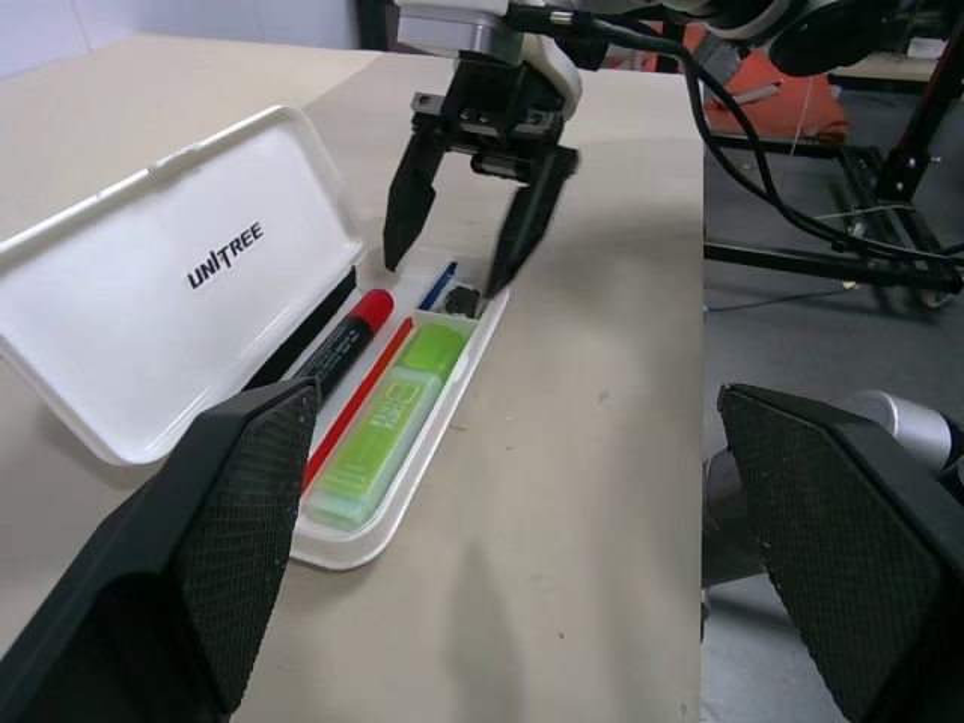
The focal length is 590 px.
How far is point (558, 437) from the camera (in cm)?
26.4
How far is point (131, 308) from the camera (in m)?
0.24
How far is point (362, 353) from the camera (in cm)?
29.2
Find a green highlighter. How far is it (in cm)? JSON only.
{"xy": [342, 500], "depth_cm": 21.8}
